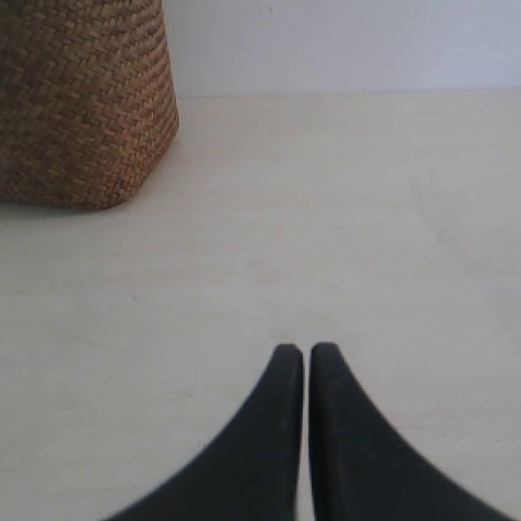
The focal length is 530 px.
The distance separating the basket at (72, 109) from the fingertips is 35.4 centimetres.
